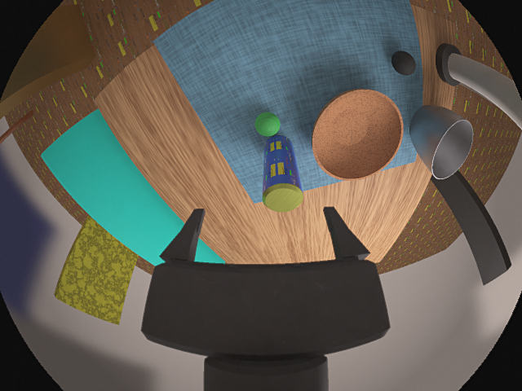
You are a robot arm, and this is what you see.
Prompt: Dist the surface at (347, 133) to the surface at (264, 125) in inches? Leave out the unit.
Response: 6.1

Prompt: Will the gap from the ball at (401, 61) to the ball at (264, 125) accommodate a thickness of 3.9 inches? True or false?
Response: true

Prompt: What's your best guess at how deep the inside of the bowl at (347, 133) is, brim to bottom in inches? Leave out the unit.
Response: 2.0

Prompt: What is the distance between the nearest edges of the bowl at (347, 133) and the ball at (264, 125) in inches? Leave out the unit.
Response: 2.0

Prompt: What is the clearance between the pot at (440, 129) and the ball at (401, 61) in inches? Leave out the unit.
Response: 3.1

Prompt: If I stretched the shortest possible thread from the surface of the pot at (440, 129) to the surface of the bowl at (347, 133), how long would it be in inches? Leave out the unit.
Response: 1.9

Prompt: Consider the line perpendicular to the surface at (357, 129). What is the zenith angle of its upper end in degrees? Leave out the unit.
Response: 0

